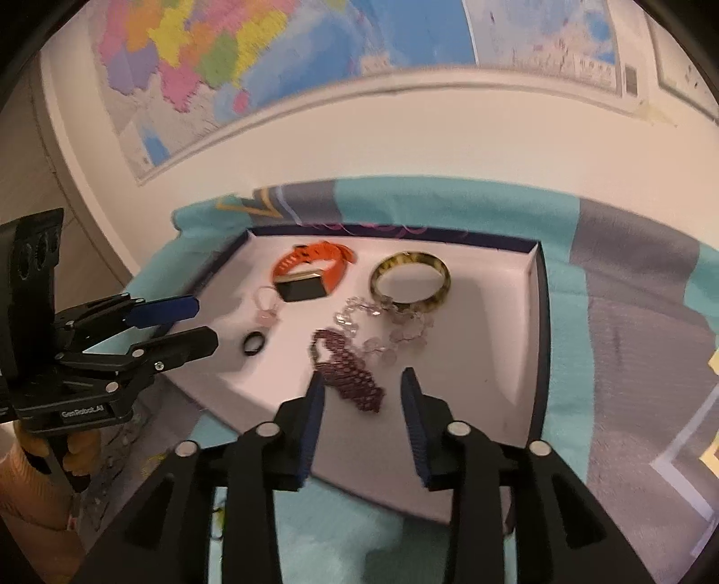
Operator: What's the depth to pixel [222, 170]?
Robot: Roughly 35.4 cm.
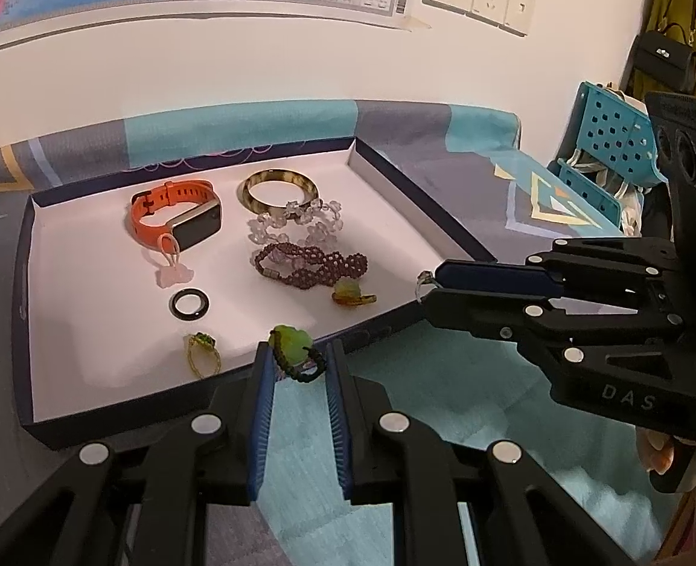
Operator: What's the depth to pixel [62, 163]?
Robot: Roughly 24.0 cm.
